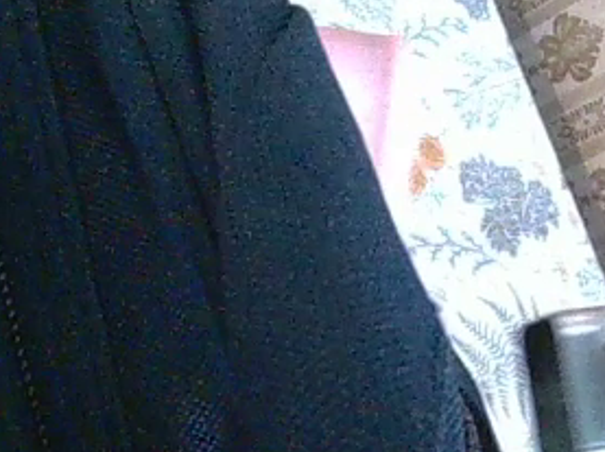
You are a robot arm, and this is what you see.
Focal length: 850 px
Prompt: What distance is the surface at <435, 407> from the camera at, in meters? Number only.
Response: 0.072

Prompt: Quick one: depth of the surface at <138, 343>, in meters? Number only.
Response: 0.101

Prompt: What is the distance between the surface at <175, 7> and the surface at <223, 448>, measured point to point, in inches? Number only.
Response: 2.1

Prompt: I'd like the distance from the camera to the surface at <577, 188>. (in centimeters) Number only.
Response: 81.4

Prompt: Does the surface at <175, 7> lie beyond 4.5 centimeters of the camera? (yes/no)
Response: Yes

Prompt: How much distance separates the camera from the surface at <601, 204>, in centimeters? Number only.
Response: 82.3

